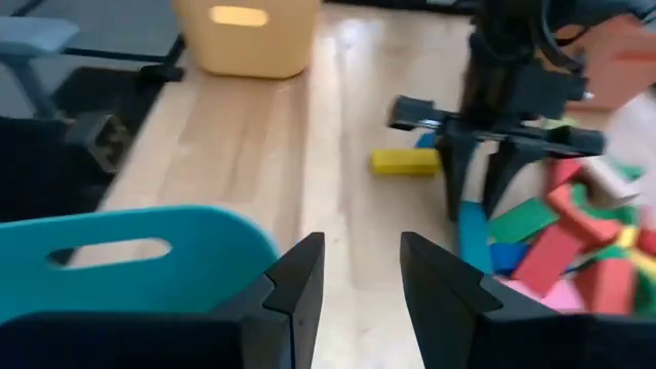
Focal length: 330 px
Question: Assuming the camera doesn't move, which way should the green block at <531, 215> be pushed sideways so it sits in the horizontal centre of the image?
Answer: left

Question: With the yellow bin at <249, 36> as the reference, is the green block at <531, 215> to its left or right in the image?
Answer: right

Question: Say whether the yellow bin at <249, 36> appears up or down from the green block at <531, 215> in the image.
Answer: up

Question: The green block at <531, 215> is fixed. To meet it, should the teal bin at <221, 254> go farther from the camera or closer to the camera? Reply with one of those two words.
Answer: farther

